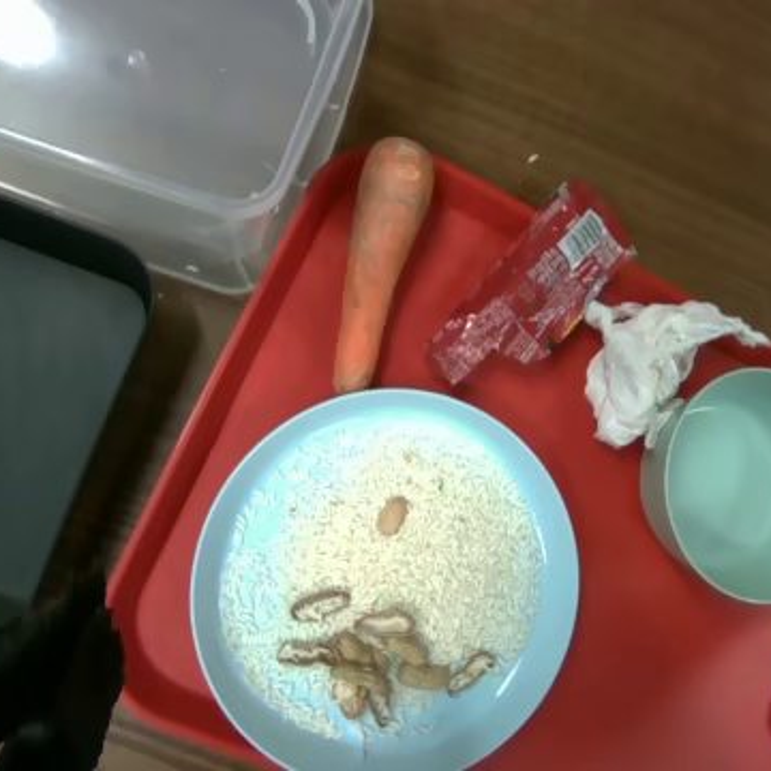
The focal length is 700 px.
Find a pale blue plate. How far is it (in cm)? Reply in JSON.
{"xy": [476, 720], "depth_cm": 34.0}
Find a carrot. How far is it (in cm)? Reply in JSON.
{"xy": [399, 170], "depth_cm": 33.1}
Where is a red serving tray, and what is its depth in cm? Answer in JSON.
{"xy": [667, 697], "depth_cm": 37.7}
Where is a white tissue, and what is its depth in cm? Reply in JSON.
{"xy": [656, 335], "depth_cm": 36.6}
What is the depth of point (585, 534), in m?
0.38
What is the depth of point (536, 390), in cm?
37.8
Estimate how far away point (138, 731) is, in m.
0.31
